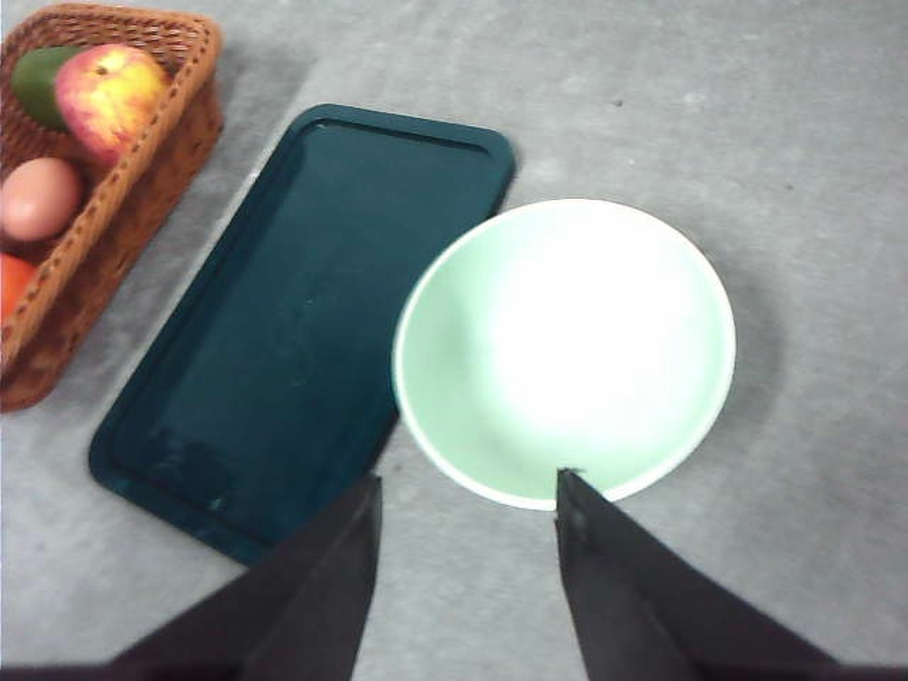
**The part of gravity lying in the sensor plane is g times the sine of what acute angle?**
30 deg

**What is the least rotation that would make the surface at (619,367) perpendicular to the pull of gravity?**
1 deg

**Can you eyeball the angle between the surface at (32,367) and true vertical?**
15 deg

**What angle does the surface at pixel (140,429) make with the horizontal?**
1 deg

